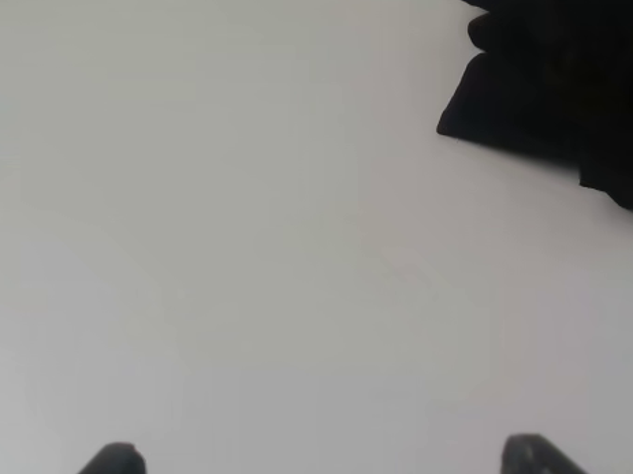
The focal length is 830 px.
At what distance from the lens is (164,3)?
0.481 metres

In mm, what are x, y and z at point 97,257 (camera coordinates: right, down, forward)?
(-105, 10, 396)

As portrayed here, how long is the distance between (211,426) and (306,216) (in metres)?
0.115

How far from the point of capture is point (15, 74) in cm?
45.2

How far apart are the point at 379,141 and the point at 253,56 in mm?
88

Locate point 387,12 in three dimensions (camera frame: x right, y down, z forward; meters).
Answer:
(0.040, -0.128, 0.482)

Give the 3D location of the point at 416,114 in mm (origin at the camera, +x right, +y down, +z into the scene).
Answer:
(53, -65, 446)

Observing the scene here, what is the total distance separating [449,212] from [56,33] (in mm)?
240

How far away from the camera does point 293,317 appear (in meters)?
0.384

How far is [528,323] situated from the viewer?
15.21 inches

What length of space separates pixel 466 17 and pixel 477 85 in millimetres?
75

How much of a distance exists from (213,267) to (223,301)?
0.062ft

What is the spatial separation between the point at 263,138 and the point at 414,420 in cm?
16.6

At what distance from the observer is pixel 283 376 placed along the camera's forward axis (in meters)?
0.369

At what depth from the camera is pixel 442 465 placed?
1.154 feet

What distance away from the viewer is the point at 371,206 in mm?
416

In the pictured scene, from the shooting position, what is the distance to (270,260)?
1.309ft

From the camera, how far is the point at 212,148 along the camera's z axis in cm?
43.1
